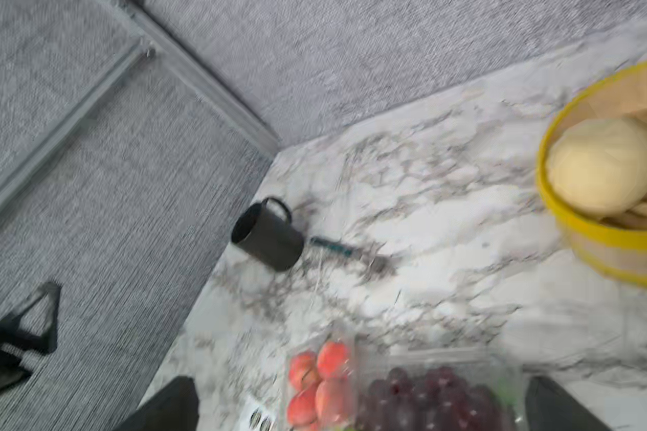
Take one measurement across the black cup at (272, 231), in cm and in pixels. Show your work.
Actual span ≈ 12.4 cm
Edges: (243, 213), (302, 250)
Apparent span = √((302 - 243)² + (250 - 213)²) = 70 px
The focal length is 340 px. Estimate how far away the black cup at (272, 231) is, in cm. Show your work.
Distance = focal length · actual span / apparent span = 340 · 12.4 / 70 = 60.2 cm
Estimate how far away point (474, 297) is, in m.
0.35
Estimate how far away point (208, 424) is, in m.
0.52
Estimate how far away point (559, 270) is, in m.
0.31
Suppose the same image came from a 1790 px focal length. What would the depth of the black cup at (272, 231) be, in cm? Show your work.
Distance = focal length · actual span / apparent span = 1790 · 12.4 / 70 = 317.1 cm
